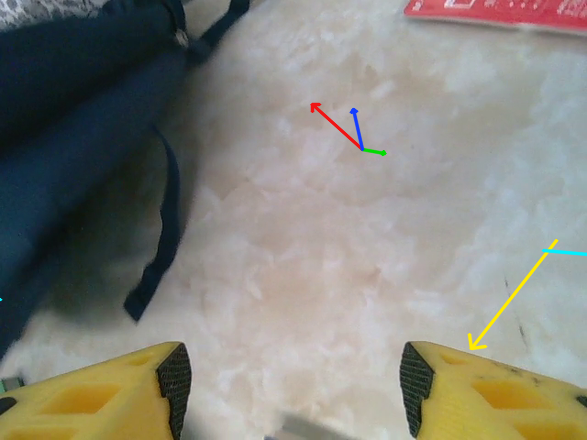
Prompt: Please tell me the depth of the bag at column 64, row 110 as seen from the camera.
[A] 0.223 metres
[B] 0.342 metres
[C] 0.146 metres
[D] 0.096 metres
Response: [A]

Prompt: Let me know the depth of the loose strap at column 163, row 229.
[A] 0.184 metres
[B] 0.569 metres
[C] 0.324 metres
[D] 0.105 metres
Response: [C]

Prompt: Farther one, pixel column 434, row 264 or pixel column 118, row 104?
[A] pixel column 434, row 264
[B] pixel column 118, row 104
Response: [B]

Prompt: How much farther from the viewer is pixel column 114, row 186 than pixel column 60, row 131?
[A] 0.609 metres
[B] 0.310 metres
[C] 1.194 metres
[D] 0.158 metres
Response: [D]

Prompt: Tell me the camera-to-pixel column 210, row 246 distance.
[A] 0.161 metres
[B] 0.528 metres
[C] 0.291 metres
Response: [C]

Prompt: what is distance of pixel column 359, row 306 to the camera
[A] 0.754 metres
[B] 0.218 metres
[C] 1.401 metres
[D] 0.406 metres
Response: [B]

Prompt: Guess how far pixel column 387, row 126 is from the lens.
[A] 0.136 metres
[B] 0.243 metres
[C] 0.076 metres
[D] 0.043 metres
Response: [B]

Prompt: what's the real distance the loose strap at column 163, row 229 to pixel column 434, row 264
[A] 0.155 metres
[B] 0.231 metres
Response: [B]

